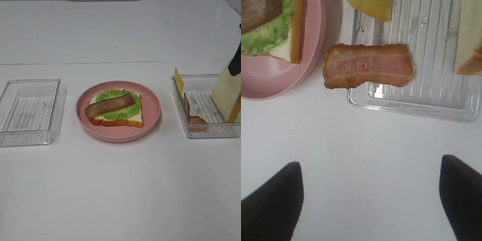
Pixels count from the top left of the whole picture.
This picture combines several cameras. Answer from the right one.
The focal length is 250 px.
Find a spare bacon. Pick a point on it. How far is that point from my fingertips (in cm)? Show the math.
Where the fingertips would meet: at (367, 176), depth ≈ 12.0 cm
Spare bacon: at (367, 66), depth ≈ 28.8 cm
Ahead = object depth - fingertip depth = 28.8 - 12.0 = 16.8 cm
Right of the fingertips ≈ 0.1 cm
Down from the fingertips ≈ -8.3 cm
Distance = sqrt(ahead^2 + right^2 + down^2) = sqrt(16.8^2 + 0.1^2 + (-8.3)^2) = 18.7 cm
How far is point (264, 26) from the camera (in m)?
0.33
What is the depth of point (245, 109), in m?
0.39
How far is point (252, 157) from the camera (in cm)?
38.8
